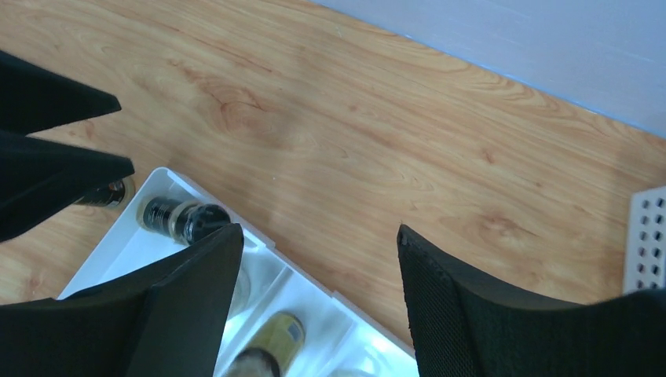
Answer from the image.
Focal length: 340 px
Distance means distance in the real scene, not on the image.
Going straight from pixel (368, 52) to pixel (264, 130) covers 144 mm.
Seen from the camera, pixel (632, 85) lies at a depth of 294 mm.
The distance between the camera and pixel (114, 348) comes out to 65 mm.
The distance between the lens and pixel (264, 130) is 369 mm.
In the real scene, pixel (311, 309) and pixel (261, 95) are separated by 233 mm, point to point.
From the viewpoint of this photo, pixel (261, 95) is 375 mm away.
